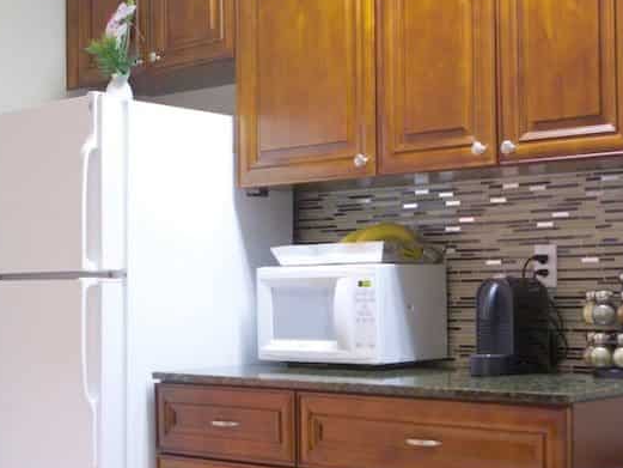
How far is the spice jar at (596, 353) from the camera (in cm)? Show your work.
Endpoints: (598, 332), (598, 370)
Actual size ≈ 9.1 cm
Apparent size = 370 - 332 = 38 px
Focal length ≈ 1250 px
Distance from the camera = focal length * actual size / apparent size = 1250 * 9.1 / 38 = 299.3 cm
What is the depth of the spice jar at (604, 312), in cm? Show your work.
Endpoints: (602, 289), (602, 329)
Actual size ≈ 9.4 cm
Apparent size = 329 - 289 = 40 px
Distance from the camera = focal length * actual size / apparent size = 1250 * 9.4 / 40 = 293.8 cm
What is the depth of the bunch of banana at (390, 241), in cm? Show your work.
Endpoints: (346, 235), (424, 255)
Actual size ≈ 22.1 cm
Apparent size = sqrt((424 - 346)^2 + (255 - 235)^2) = 81 px
Distance from the camera = focal length * actual size / apparent size = 1250 * 22.1 / 81 = 341.0 cm
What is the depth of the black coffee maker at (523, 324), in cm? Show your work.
Endpoints: (526, 260), (526, 374)
Actual size ≈ 28.3 cm
Apparent size = 374 - 260 = 114 px
Distance from the camera = focal length * actual size / apparent size = 1250 * 28.3 / 114 = 310.3 cm
